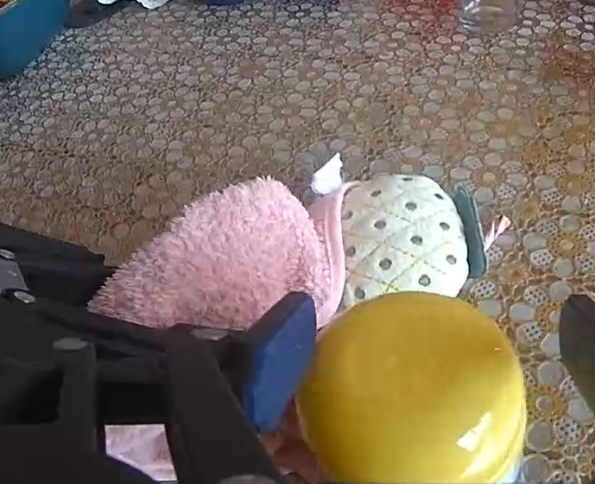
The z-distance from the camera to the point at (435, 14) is 50 centimeters.
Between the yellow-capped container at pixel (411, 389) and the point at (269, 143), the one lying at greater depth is the point at (269, 143).
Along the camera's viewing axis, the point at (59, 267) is 24 centimeters out.
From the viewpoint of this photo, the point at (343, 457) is 14 centimeters away.
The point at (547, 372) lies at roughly 27 centimeters from the camera.
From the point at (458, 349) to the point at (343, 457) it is 4 centimeters.
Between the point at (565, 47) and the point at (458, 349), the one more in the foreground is the point at (458, 349).
